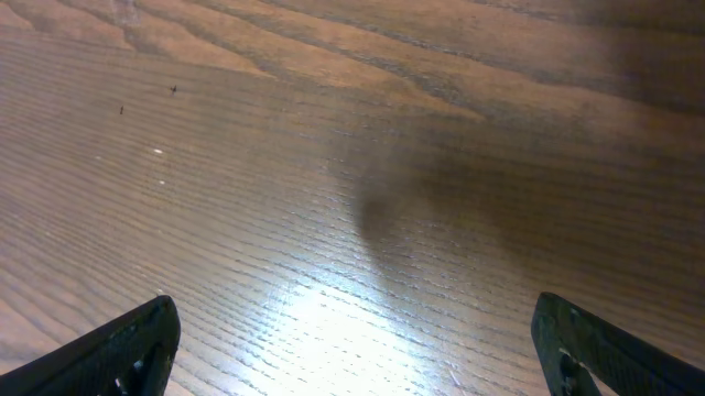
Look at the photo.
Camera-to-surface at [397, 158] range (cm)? 16.0 cm
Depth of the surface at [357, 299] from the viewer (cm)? 16.1 cm
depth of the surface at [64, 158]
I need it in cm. 21.9 cm
